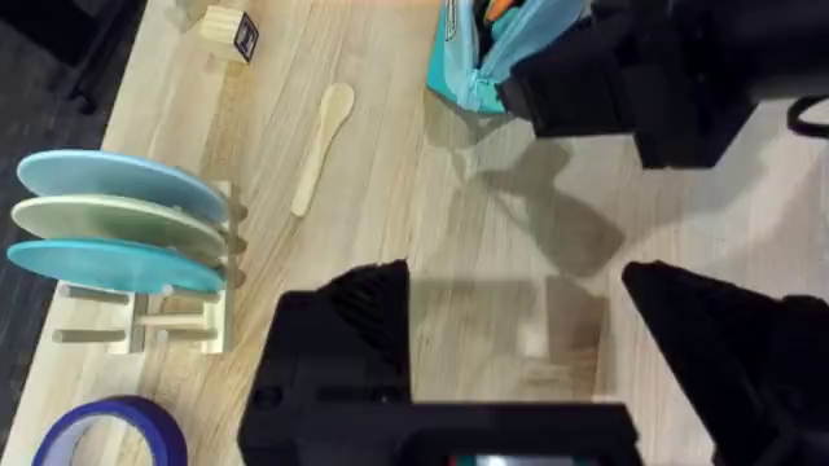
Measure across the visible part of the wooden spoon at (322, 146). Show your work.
Physical span ~ 11.0 cm
Opposite edges: (299, 216), (343, 83)
Span in the image = sqrt((343 - 299)**2 + (216 - 83)**2) = 140 px
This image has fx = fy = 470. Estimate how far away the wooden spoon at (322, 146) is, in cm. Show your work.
Depth = focal length * physical span / span in the image = 470 * 11.0 / 140 = 36.9 cm
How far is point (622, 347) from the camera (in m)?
0.32
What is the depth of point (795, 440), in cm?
9.1
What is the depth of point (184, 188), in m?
0.28
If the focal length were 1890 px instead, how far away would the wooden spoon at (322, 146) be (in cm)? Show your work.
Depth = focal length * physical span / span in the image = 1890 * 11.0 / 140 = 148.5 cm
